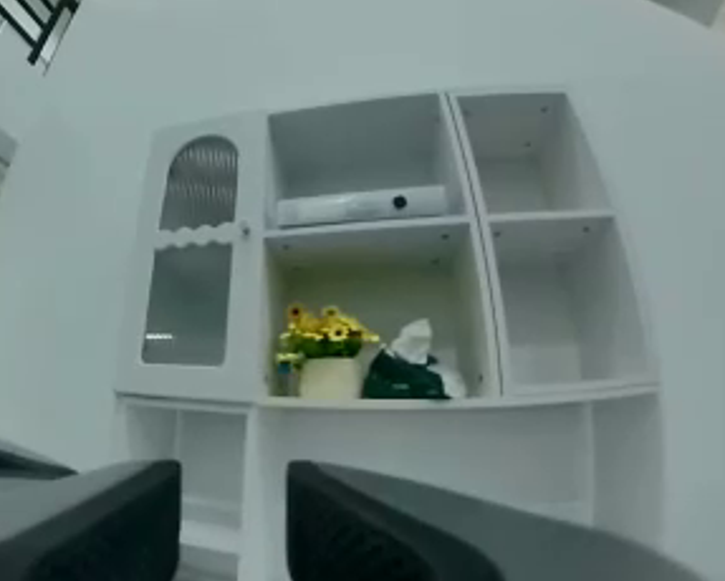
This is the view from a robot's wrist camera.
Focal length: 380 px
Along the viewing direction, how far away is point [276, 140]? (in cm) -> 88.9 cm
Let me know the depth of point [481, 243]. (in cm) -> 70.7 cm
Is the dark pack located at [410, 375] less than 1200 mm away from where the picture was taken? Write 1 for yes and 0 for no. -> 1
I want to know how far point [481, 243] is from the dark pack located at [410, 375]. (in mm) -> 262 mm
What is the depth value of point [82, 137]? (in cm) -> 113.5 cm
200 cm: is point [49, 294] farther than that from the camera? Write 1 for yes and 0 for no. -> 0
